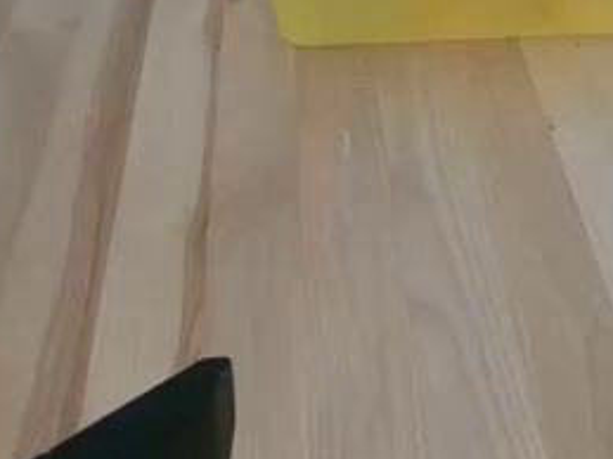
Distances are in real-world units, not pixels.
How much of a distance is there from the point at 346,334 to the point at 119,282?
4.36 inches

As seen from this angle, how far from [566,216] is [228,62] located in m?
0.226

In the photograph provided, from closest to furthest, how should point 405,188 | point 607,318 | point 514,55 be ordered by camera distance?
point 607,318 < point 405,188 < point 514,55

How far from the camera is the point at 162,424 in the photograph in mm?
82

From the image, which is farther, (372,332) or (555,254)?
(555,254)

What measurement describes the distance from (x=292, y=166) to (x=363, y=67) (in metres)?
0.095

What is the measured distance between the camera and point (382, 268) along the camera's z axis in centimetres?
36.1

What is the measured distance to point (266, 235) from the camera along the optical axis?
1.244 ft

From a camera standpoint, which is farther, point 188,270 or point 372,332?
point 188,270

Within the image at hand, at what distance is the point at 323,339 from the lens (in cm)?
33.6

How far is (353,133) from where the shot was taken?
0.428 m

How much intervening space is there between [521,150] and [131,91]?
23.0 cm

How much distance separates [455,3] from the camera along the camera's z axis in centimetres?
45.8

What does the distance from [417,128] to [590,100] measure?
0.345 feet

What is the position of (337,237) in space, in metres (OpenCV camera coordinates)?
(0.016, 0.004, 0.377)

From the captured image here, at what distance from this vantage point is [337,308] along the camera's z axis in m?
0.348

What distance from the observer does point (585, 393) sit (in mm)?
309

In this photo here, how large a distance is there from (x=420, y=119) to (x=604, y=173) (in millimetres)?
105

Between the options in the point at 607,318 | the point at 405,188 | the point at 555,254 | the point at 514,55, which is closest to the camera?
the point at 607,318

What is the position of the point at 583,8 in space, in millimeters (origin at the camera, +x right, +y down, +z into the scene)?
(171, -136, 462)

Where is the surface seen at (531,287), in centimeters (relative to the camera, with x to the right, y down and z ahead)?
(10.5, 2.7, 34.8)

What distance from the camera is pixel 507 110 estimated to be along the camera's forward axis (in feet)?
1.423
